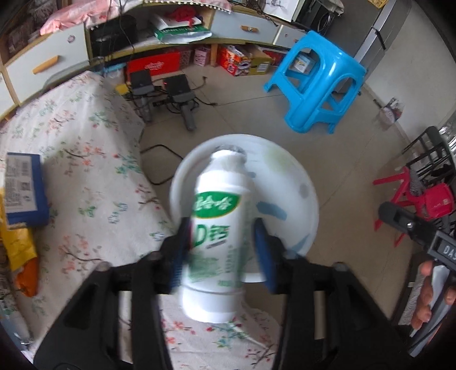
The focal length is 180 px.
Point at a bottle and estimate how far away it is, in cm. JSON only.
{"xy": [211, 289], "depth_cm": 8.2}
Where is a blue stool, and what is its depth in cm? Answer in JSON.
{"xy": [335, 66], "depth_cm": 49.2}
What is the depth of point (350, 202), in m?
0.658
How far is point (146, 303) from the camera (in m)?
0.048
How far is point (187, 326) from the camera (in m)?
0.110
